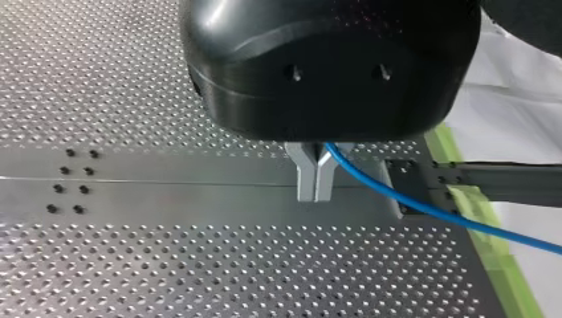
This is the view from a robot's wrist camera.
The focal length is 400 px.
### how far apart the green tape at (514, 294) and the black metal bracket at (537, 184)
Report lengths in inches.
8.6 in.

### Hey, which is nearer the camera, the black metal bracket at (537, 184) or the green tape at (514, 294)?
The green tape.

